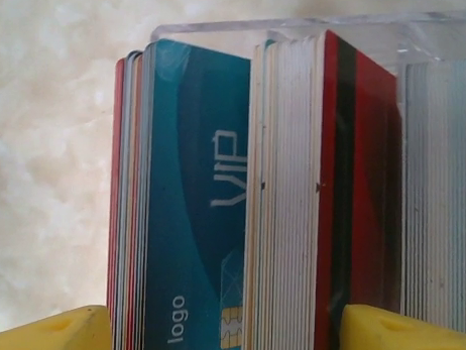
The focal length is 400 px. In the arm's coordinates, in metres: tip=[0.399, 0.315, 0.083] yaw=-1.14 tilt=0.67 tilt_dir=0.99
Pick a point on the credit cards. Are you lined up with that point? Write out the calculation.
Credit cards: pixel (193, 211)
Spot straight below the gripper: (238, 316)
Offset right in the picture ≈ -0.010 m
Offset up in the picture ≈ 0.027 m
Picture right, in the arm's axes = (cos(yaw), sin(yaw)) = (cos(-1.14), sin(-1.14)) = (0.418, -0.909)
Picture up, in the arm's axes = (-sin(yaw), cos(yaw)) = (0.909, 0.418)
Move = offset right × picture right + offset up × picture up = -0.010 × (0.418, -0.909) + 0.027 × (0.909, 0.418) = (0.020, 0.020) m
New position = tip + move = (0.399, 0.315) + (0.020, 0.020) = (0.419, 0.335) m
Length of the move = √(0.020² + 0.020²) = 0.028 m
Lined up (within 0.02 m)? 0.028 ≥ 0.02, so no
